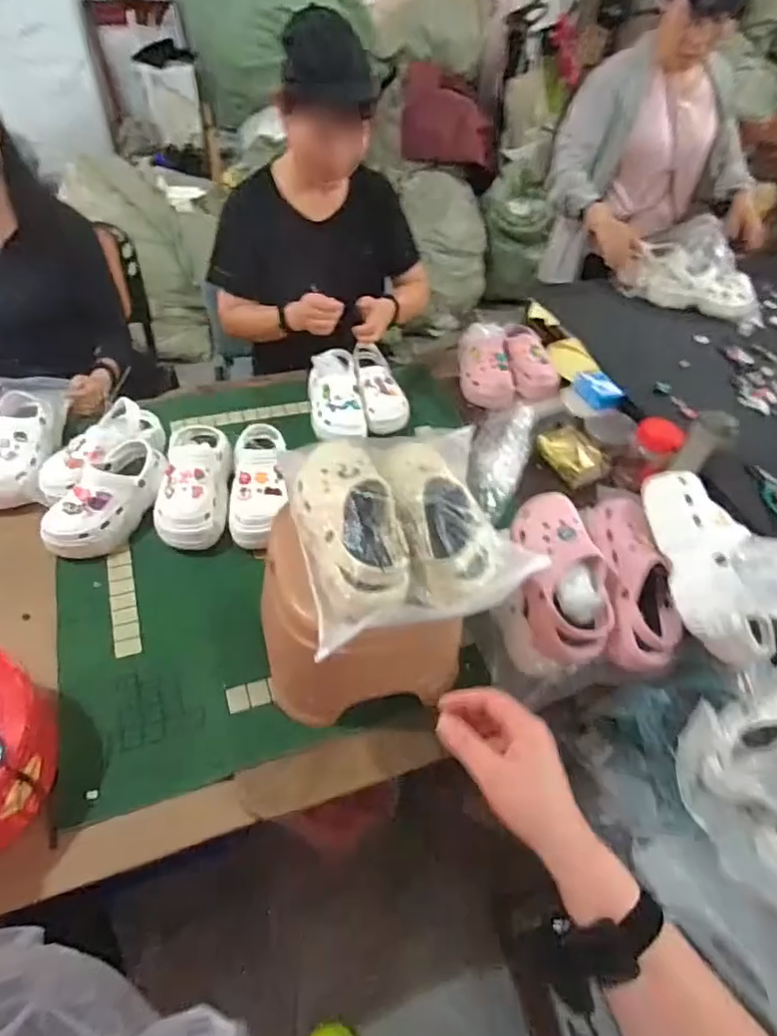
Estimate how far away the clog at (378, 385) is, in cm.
135.5
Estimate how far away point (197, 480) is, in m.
1.04
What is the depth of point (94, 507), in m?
1.02
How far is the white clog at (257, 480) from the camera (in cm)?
111.2
